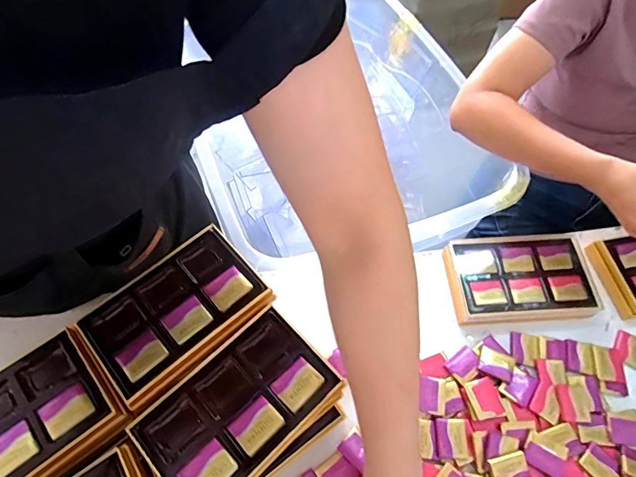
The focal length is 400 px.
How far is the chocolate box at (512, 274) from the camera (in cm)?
51.5
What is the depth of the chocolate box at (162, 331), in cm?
39.6
